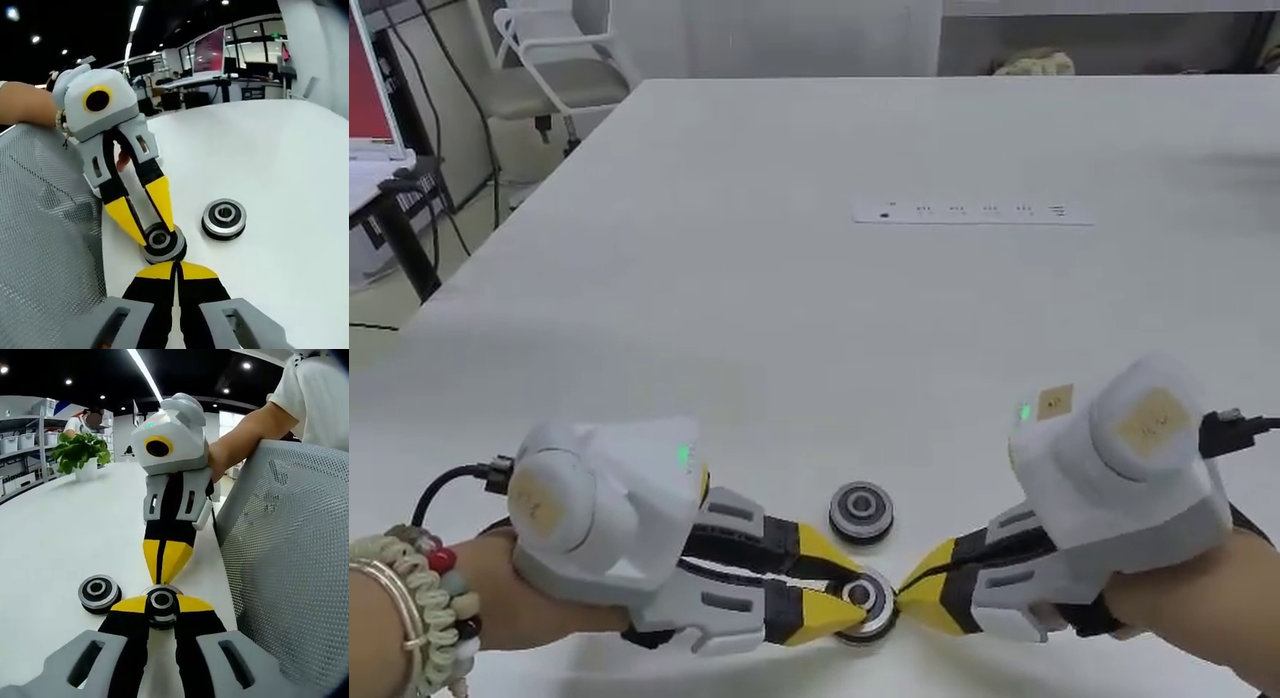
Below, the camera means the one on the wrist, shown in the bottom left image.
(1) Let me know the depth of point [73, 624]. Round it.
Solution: Approximately 4 in.
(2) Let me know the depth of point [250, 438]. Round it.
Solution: Approximately 9 in.
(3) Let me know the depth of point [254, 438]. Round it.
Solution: Approximately 9 in.
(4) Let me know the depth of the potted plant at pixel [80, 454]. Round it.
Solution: Approximately 25 in.
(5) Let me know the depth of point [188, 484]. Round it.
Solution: Approximately 6 in.
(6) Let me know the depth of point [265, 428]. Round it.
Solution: Approximately 9 in.
